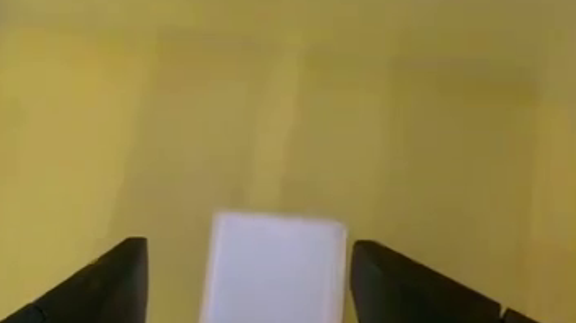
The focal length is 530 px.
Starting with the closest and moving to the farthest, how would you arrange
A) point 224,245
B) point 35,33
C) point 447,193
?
point 224,245
point 447,193
point 35,33

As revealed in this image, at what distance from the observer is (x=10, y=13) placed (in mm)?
205

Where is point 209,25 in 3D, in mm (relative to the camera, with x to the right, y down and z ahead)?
(-30, -52, 200)

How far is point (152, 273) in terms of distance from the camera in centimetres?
8.4

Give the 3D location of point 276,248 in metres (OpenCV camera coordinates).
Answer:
(-0.004, 0.024, 0.149)

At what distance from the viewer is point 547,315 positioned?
0.167 metres

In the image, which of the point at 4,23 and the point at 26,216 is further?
the point at 4,23

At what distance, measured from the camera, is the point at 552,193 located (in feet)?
0.582

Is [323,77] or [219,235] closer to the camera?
[219,235]

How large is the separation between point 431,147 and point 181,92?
9.0cm

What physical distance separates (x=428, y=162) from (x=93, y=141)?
119 mm

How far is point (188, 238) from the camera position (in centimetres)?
17.8

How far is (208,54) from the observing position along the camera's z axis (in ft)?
0.649

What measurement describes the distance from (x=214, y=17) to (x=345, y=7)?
4.8cm

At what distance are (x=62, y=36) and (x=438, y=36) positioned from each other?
0.143 meters

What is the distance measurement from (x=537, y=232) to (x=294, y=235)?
7.8 cm

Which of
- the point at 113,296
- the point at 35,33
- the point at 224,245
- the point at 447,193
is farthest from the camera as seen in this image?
the point at 35,33

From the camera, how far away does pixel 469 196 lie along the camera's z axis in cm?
17.8

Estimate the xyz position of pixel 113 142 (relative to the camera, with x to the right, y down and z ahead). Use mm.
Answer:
(-65, -7, 190)

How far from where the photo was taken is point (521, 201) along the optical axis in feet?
0.581

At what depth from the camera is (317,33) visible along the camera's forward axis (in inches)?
7.75

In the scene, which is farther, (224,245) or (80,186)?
(80,186)

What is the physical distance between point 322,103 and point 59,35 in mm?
110
